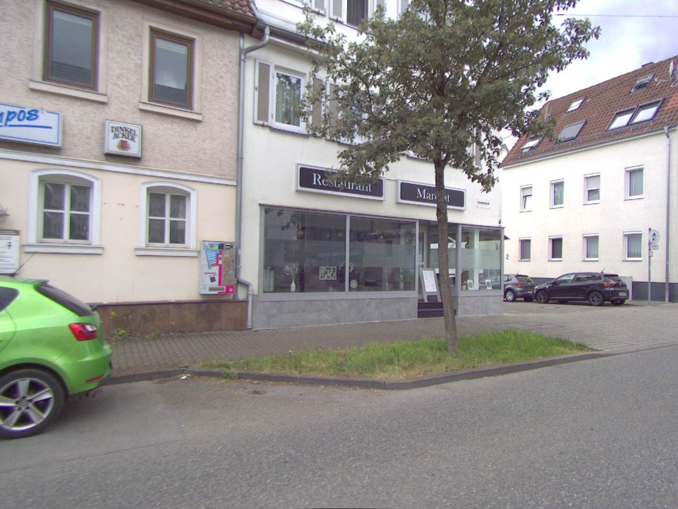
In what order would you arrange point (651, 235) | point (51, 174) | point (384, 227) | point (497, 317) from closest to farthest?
point (51, 174), point (497, 317), point (384, 227), point (651, 235)

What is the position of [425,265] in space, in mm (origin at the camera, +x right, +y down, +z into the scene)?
(2594, 329, 12420)

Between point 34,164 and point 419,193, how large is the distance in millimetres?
8477

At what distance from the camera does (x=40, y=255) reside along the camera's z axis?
7230 mm

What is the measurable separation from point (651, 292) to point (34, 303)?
22897 mm

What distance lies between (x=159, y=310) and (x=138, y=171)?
101 inches

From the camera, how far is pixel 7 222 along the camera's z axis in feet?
23.0

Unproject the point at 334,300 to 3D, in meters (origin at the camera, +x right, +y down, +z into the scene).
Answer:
(-0.10, 1.07, 10.03)

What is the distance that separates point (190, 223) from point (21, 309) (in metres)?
4.69

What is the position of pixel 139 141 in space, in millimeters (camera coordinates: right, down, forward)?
(-3806, -2067, 8037)

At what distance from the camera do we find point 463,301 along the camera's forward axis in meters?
12.2

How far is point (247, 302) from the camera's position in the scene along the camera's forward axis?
29.3 feet

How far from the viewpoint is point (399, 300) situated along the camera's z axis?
1096cm

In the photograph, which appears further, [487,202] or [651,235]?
[651,235]

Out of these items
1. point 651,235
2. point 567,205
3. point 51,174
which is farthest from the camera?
point 567,205

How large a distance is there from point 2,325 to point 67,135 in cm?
496

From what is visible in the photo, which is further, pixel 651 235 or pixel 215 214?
pixel 651 235

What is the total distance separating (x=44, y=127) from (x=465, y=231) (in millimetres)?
10518

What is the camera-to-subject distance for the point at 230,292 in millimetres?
8877

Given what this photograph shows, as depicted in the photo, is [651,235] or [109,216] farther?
[651,235]

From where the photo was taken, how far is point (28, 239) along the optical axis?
7130 millimetres

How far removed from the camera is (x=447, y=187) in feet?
39.4

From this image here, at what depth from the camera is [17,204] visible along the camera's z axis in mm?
7077
